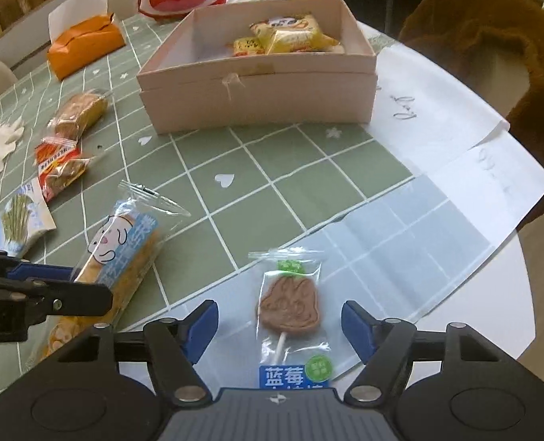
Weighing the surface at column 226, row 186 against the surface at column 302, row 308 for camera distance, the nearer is the surface at column 302, row 308.
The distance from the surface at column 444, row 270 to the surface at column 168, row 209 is one hundred eighty-eight millimetres.
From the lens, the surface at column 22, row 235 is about two hundred millimetres away.
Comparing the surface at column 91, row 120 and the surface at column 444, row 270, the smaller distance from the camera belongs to the surface at column 444, row 270.
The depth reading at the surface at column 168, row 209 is one hundred ninety-two millimetres.
